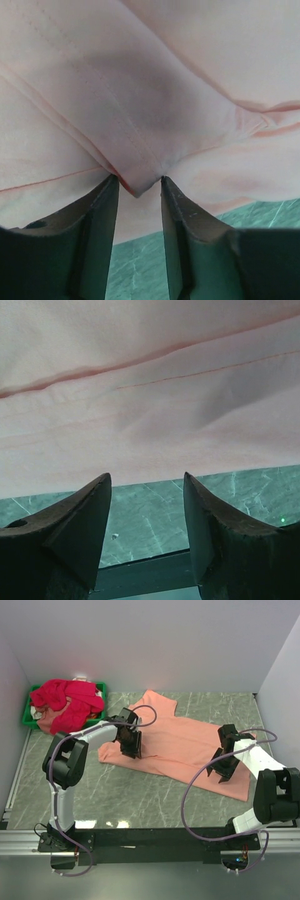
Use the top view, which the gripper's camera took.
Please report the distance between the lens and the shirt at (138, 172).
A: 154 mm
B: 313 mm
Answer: A: 154 mm
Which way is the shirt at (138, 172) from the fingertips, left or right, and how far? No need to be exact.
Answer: Left: 1 mm.
